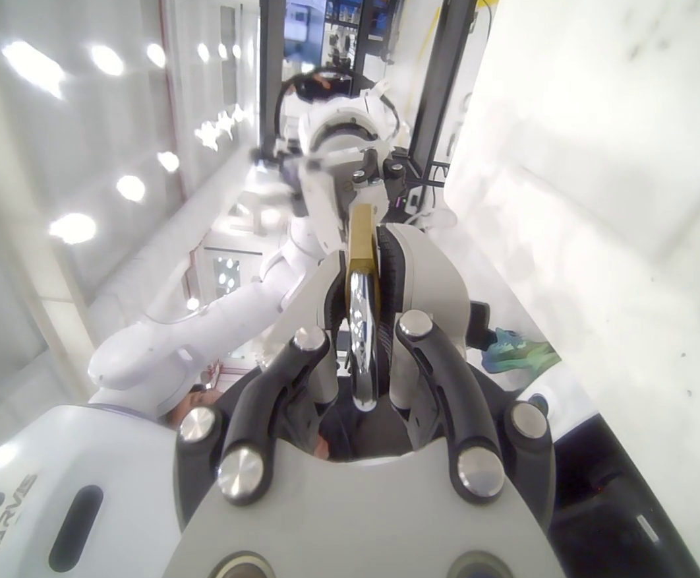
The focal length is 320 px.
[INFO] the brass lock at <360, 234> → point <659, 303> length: 0.2 m
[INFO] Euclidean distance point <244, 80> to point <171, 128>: 1.6 m
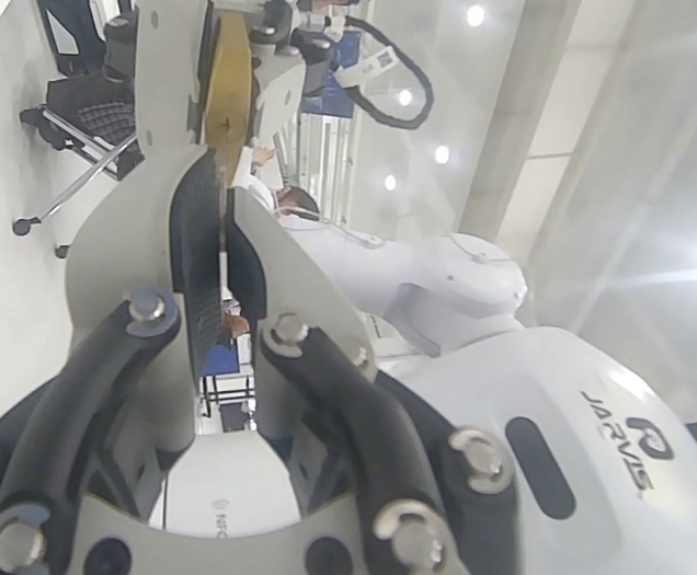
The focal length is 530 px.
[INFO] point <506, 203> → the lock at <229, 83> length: 5.6 m
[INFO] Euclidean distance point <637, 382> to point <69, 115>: 2.1 m
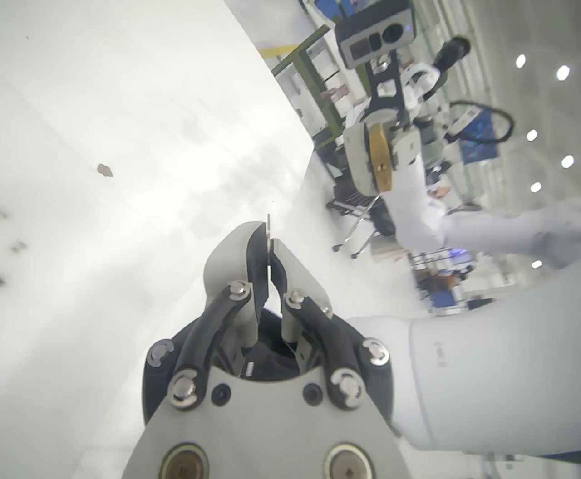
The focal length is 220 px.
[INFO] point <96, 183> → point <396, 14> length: 0.3 m
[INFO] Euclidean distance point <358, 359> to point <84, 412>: 0.2 m
